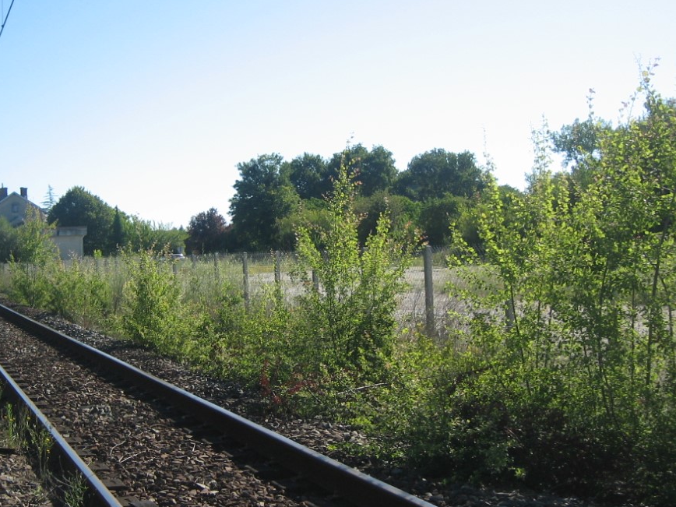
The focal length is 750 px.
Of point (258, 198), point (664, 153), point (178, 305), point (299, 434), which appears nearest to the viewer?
point (664, 153)

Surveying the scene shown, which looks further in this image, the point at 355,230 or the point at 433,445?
the point at 355,230

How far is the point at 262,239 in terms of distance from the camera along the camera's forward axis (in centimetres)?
6662

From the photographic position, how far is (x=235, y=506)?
5382mm

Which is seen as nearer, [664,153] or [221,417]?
[664,153]

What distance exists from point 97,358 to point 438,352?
24.3ft

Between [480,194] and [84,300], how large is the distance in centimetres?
1804

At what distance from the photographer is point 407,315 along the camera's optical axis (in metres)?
11.6

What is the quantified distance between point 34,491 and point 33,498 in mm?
159

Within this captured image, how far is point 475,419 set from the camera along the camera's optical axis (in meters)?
6.61

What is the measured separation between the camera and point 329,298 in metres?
10.2

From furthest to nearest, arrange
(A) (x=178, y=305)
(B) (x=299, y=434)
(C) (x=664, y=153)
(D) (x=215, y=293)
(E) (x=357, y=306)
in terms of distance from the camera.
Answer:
1. (D) (x=215, y=293)
2. (A) (x=178, y=305)
3. (E) (x=357, y=306)
4. (B) (x=299, y=434)
5. (C) (x=664, y=153)

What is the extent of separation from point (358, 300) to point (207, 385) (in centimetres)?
246

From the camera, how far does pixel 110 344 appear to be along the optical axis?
15641 mm

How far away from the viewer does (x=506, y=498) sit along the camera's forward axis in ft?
17.4

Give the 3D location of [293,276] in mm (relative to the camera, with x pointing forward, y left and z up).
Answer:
(11000, 659, -332)

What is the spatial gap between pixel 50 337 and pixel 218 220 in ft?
183

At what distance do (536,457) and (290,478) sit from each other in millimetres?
1965

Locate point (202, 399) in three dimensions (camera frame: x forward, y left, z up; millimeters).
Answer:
(9190, 1670, -1800)

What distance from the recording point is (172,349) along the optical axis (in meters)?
13.9

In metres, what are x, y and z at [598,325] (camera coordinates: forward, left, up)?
(6.04, -2.02, -0.56)

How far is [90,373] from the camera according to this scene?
1181 centimetres
